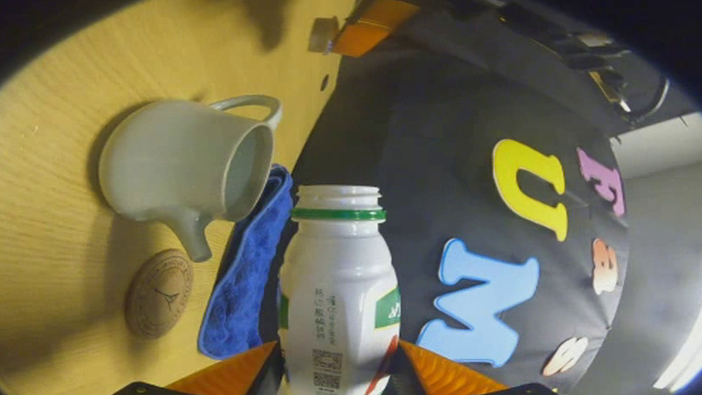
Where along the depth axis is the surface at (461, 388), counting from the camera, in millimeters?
71
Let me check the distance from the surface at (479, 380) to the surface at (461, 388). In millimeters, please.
13
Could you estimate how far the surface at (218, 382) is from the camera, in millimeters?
70
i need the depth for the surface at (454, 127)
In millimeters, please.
542
